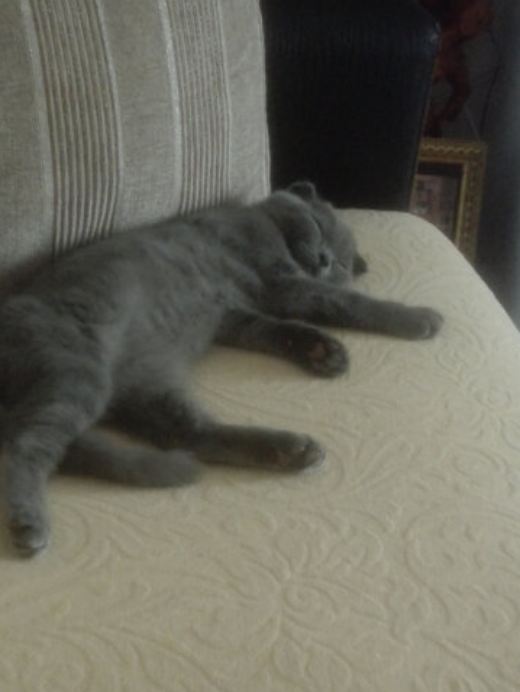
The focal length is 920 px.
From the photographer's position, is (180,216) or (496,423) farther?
(180,216)

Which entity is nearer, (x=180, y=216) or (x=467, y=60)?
(x=180, y=216)

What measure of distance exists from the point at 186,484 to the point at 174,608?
164mm

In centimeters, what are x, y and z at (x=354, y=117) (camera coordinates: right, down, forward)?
(15, -37, 149)

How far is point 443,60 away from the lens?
1.87 metres

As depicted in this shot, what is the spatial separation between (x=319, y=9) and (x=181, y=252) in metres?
0.53

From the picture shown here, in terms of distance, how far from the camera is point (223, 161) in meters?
1.24

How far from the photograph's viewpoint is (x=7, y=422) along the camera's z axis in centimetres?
90

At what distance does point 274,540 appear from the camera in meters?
0.81

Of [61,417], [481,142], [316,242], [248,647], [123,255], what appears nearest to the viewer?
[248,647]

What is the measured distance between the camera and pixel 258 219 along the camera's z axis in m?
1.27

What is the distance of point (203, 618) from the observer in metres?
0.72

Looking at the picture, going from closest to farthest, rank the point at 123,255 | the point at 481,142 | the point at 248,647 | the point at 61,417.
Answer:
1. the point at 248,647
2. the point at 61,417
3. the point at 123,255
4. the point at 481,142

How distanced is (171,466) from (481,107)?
4.98ft

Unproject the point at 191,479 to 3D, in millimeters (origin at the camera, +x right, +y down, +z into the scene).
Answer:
(-65, 128, 879)

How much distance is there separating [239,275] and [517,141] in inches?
36.4

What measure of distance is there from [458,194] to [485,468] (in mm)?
1087

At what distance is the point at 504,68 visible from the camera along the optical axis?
2.01 m

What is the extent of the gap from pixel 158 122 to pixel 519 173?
100cm

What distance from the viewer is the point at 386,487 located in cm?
89

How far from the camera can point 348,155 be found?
60.1 inches

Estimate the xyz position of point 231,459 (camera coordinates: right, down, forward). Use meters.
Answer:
(-0.03, 0.11, 0.91)

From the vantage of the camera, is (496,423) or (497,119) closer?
(496,423)
